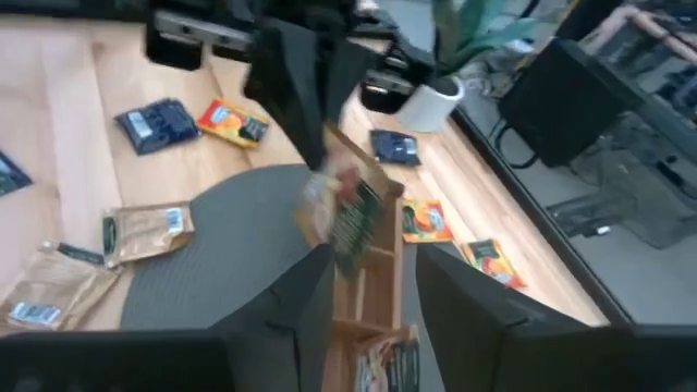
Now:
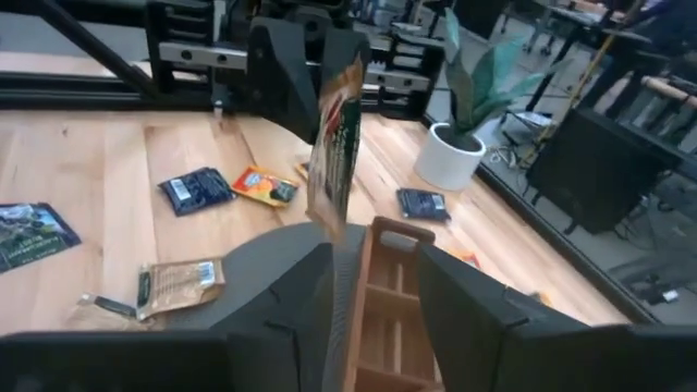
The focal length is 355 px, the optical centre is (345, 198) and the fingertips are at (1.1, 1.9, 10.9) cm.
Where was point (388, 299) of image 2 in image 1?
[359, 252]
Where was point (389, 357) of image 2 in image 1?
[352, 304]
